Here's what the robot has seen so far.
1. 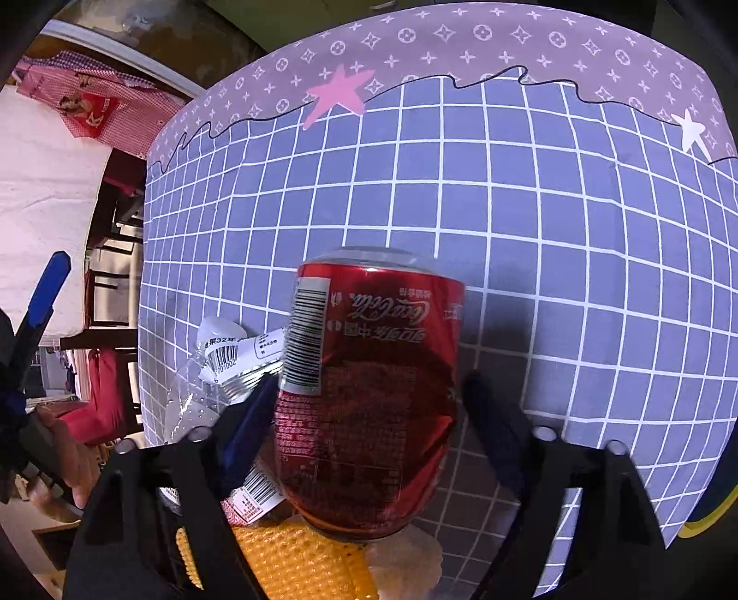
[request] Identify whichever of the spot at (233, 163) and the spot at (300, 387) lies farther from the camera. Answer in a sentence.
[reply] The more distant is the spot at (233, 163).
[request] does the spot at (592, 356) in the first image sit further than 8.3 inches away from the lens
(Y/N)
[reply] N
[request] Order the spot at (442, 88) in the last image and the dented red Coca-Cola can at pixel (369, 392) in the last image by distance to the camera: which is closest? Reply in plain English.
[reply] Going with the dented red Coca-Cola can at pixel (369, 392) in the last image.
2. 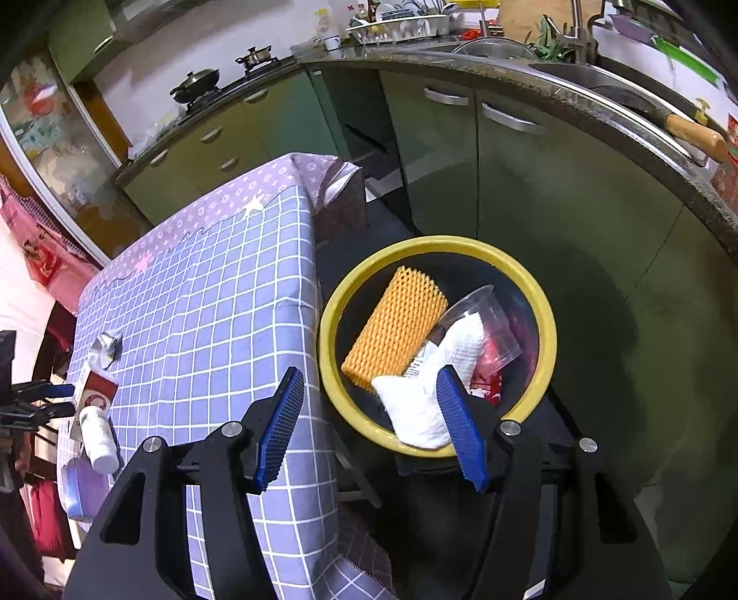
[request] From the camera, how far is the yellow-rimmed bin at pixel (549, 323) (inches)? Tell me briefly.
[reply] Around 8.9 inches.
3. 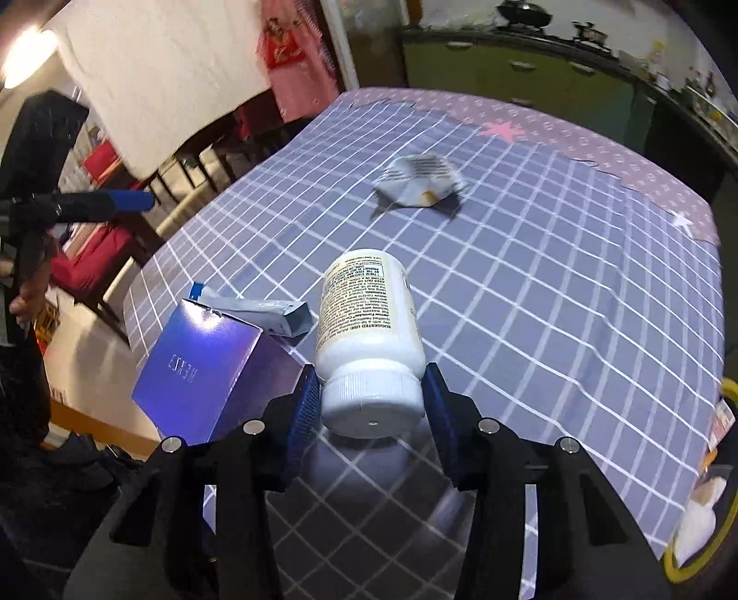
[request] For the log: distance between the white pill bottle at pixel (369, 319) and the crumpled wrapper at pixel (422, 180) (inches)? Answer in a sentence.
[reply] It's about 6.1 inches.
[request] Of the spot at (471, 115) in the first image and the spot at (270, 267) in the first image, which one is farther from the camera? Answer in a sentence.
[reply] The spot at (270, 267) in the first image is further away.
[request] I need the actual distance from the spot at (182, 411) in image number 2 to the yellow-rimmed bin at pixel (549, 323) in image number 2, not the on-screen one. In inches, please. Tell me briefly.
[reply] approx 14.2 inches
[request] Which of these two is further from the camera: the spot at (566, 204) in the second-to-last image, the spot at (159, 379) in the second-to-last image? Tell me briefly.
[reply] Probably the spot at (566, 204) in the second-to-last image.
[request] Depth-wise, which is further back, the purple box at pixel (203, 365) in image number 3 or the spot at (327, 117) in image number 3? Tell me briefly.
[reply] the spot at (327, 117) in image number 3
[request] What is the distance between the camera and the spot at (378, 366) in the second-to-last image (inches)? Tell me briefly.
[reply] 10.5 inches from the camera.
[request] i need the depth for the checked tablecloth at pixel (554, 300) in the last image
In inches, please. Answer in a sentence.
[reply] The depth is 6.2 inches.
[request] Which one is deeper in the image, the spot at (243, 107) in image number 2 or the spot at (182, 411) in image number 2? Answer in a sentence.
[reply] The spot at (243, 107) in image number 2, it's more distant.
